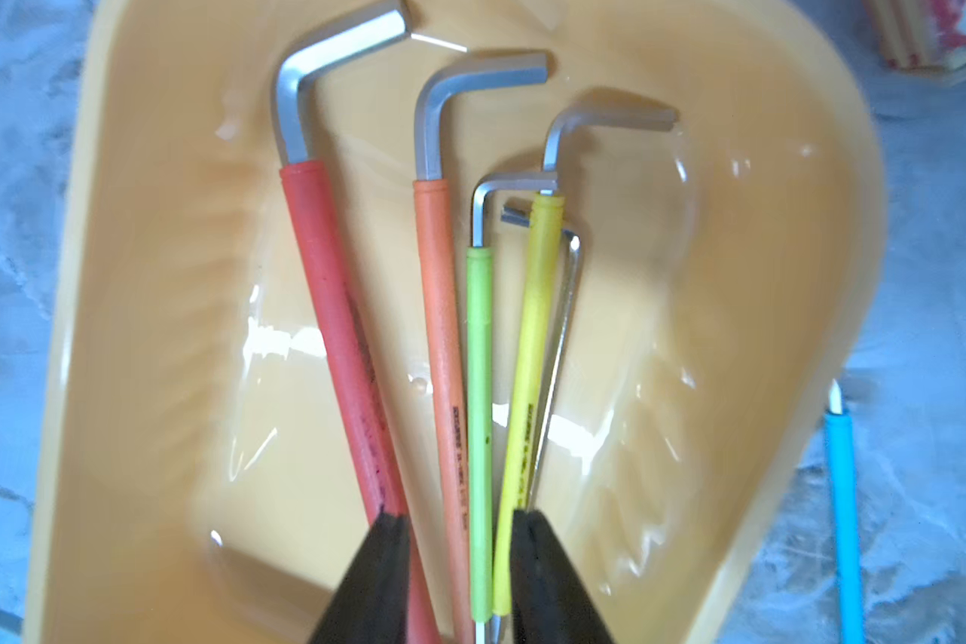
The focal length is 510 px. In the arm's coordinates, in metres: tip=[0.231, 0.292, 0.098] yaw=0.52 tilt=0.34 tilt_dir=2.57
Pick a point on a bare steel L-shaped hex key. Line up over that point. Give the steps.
Bare steel L-shaped hex key: at (369, 27)
Where the gripper would land: (505, 368)
Offset right in the picture ≈ -0.038 m
Offset up in the picture ≈ 0.100 m
Picture right, in the arm's axes = (cos(yaw), sin(yaw)) = (cos(0.52), sin(0.52)) = (0.868, 0.497)
Picture up, in the arm's axes = (-sin(yaw), cos(yaw)) = (-0.497, 0.868)
Move = offset right × picture right + offset up × picture up = -0.038 × (0.868, 0.497) + 0.100 × (-0.497, 0.868) = (-0.083, 0.068) m
Goal = tip + move = (0.231, 0.292) + (-0.083, 0.068) = (0.148, 0.360) m
Distance to move = √((-0.083)² + 0.068²) = 0.107 m
Lined up before moving (within 0.02 m)? 0.107 ≥ 0.02, so no
